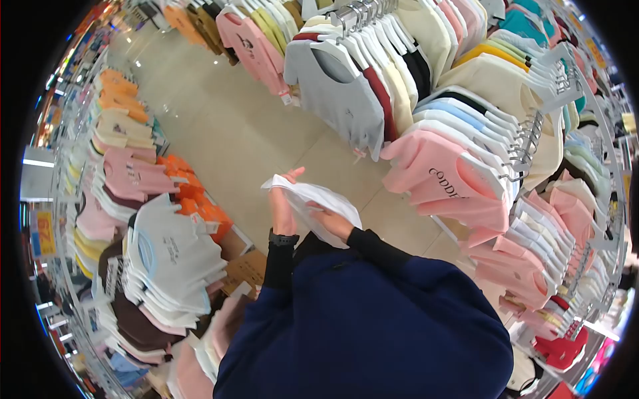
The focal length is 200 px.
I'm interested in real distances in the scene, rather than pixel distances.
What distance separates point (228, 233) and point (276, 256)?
1.248 meters

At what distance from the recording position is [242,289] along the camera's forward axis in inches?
36.44

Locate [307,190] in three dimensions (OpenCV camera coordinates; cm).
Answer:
(-5.7, -3.5, 43.7)

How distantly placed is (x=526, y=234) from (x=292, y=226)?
30.63 inches

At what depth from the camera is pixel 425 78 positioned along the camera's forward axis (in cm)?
46.9

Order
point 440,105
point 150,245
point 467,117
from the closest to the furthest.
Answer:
1. point 467,117
2. point 440,105
3. point 150,245

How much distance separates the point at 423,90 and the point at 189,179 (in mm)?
1681

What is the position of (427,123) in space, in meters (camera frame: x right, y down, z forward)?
(0.233, -0.208, 0.445)

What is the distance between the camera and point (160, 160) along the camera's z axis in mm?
1137

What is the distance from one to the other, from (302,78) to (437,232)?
141.3 centimetres

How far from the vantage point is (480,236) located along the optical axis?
590 millimetres

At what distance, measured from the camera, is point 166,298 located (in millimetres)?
438

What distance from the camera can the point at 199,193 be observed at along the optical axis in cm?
139.1

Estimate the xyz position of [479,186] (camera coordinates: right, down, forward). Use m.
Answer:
(0.384, -0.054, 0.441)

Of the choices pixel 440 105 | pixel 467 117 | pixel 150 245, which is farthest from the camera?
pixel 150 245

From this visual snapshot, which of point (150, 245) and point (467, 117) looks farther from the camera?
point (150, 245)

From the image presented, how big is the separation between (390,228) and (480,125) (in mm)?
1270

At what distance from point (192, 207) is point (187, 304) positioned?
76.1cm

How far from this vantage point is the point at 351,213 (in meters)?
0.534

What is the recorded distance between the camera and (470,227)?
65.0 centimetres

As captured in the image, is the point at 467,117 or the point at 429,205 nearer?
the point at 467,117

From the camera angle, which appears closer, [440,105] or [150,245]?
[440,105]

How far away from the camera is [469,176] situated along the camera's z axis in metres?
0.456
